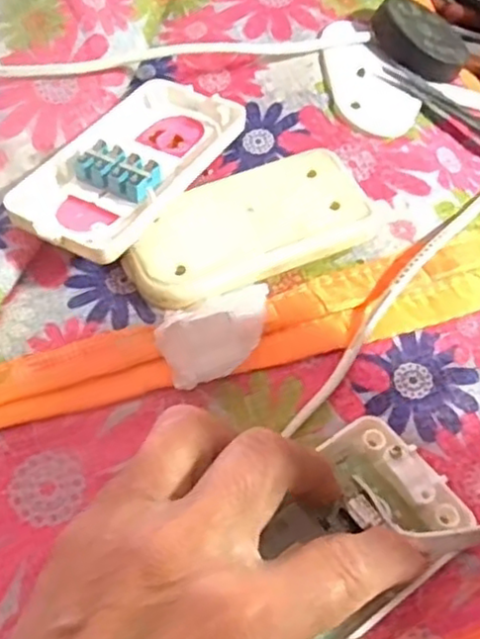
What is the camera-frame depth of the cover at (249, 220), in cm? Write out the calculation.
Opposite edges: (125, 270), (361, 187)
Actual span parallel to the image plane ≈ 11.7 cm
Span in pixels = √((361 - 125)² + (270 - 187)²) = 250 px
Focal length ≈ 670 px
Distance = focal length × actual span / span in pixels = 670 × 11.7 / 250 = 31.4 cm
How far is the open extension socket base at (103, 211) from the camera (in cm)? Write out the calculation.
Opposite edges: (43, 241), (195, 91)
Actual span parallel to the image plane ≈ 10.3 cm
Span in pixels = √((195 - 43)² + (241 - 91)²) = 214 px
Distance = focal length × actual span / span in pixels = 670 × 10.3 / 214 = 32.2 cm
